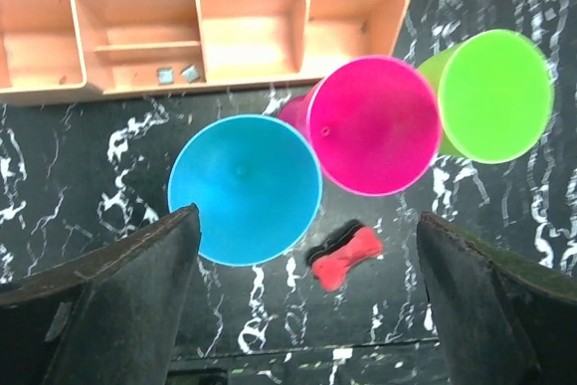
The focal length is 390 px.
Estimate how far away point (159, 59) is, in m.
0.336
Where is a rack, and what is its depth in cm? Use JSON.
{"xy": [102, 35], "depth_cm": 31.2}
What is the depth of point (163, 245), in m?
0.115
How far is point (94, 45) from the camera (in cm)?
28.6
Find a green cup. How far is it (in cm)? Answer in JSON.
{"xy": [491, 83], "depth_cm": 28.4}
